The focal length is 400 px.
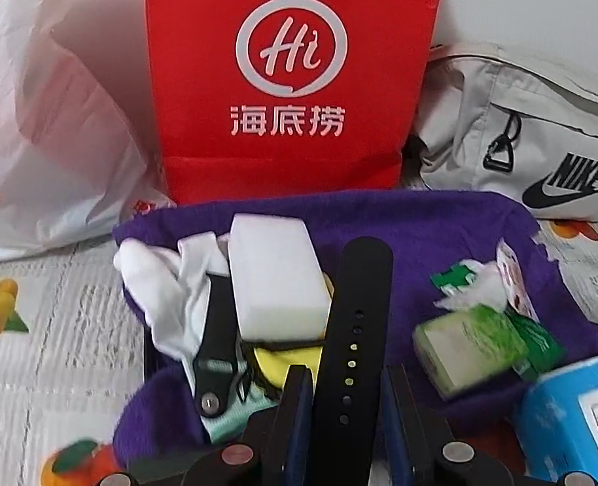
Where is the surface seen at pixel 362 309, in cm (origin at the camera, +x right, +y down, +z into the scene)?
(2.2, 2.3, 13.7)

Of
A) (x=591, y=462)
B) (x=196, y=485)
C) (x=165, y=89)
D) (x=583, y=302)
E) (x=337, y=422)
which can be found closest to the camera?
(x=196, y=485)

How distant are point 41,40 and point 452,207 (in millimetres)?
380

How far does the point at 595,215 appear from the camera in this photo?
0.413 m

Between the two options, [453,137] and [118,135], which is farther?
[453,137]

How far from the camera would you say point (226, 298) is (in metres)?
0.252

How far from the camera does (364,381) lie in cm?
12.1

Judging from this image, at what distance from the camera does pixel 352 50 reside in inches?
11.39

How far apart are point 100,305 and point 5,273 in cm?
12.0

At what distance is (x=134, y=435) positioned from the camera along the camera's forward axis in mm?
187

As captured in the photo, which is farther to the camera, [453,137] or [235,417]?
[453,137]

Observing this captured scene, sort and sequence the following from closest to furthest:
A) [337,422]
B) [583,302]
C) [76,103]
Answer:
1. [337,422]
2. [76,103]
3. [583,302]

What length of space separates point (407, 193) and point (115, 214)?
26.5cm

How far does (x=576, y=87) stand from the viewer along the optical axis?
33.3 centimetres

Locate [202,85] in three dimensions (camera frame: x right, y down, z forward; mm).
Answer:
(-80, -127, 302)

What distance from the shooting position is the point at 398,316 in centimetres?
29.9

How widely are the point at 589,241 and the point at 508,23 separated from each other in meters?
0.290

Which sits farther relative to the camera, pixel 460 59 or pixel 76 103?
pixel 460 59

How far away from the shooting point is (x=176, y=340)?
23.6 centimetres

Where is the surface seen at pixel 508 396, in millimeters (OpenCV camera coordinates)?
(132, 96, 217)

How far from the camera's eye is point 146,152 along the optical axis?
1.187ft

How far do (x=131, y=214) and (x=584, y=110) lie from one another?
47.7cm

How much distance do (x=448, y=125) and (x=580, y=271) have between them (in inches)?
8.50
